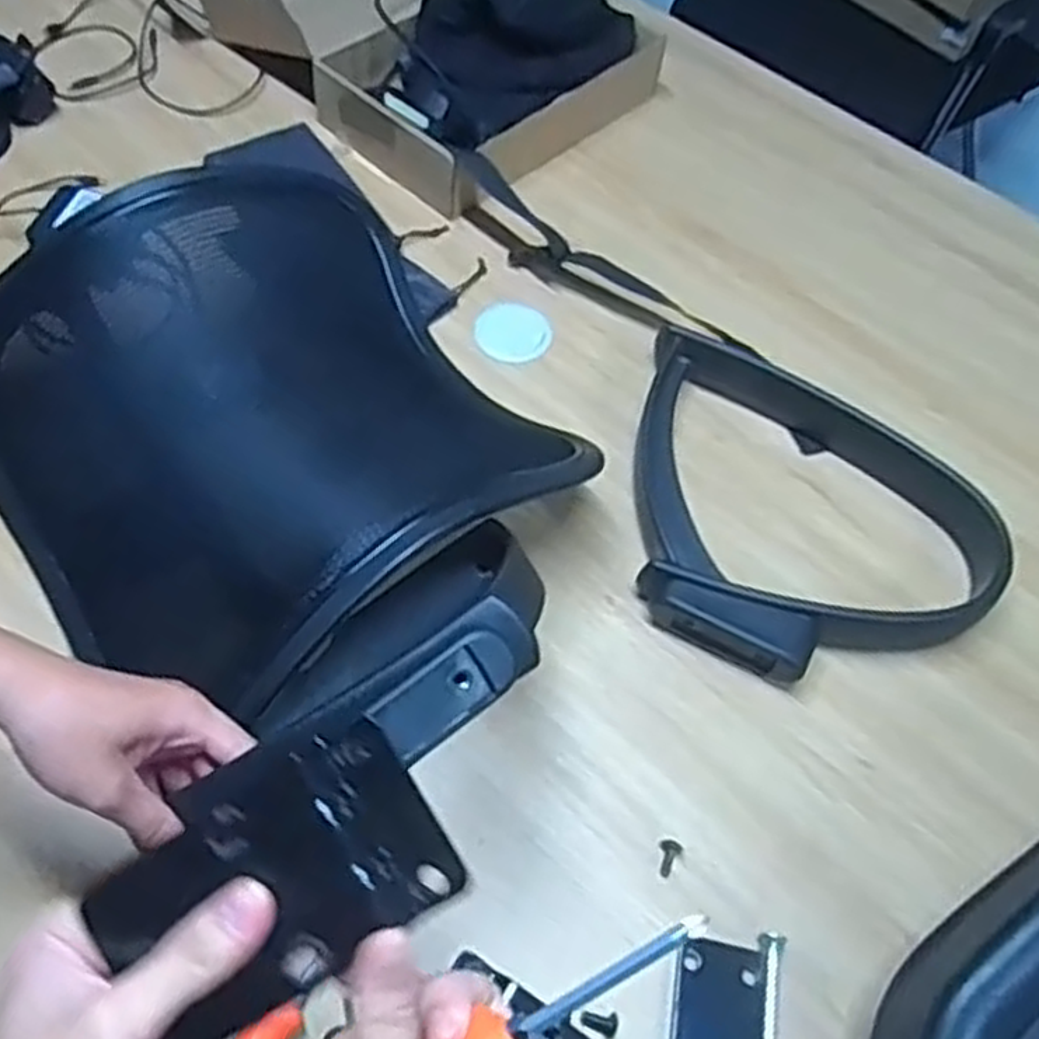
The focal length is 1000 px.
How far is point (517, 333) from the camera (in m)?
0.873
